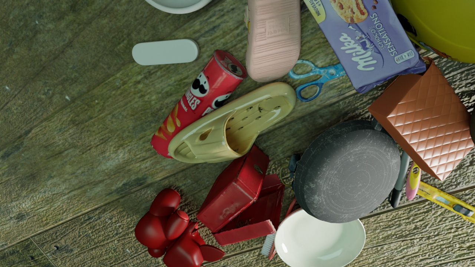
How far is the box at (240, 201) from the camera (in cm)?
64.8
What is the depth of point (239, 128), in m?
0.578
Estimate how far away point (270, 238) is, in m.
0.719
